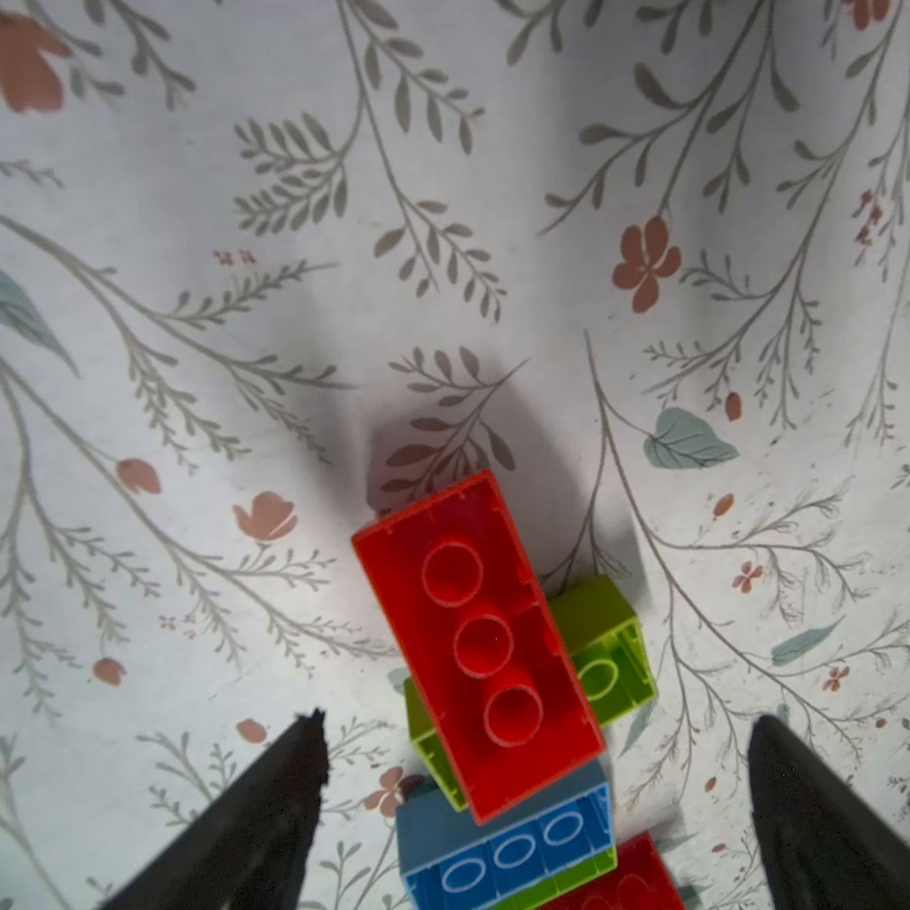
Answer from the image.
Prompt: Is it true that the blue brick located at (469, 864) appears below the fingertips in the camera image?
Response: yes

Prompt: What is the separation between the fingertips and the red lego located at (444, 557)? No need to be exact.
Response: 4cm

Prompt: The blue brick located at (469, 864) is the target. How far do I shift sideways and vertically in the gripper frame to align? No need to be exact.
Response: left 2cm, down 8cm

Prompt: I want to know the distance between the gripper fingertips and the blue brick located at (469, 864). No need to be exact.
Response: 9cm

